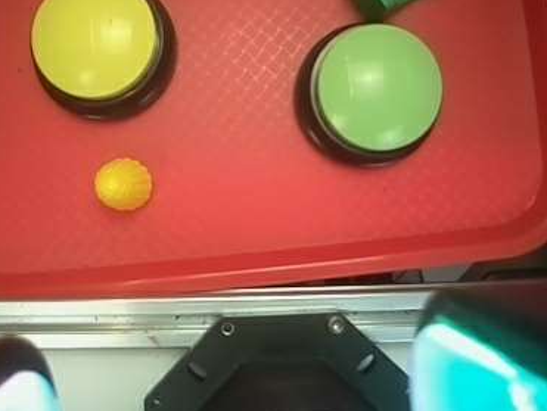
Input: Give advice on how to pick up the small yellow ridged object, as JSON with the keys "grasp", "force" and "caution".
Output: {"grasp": "pinch it from opposite sides, coming from above", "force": "gentle", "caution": "it is rounded and may roll or slip"}
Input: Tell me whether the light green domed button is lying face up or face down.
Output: The light green button is lying face up.
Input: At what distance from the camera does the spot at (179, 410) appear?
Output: 10.3 inches
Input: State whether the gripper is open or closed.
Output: The gripper is open, with its two fingertips wide apart.
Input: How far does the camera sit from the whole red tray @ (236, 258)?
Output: 11.8 inches
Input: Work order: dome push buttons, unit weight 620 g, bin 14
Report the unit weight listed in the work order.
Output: The listed unit weight is 620 g.
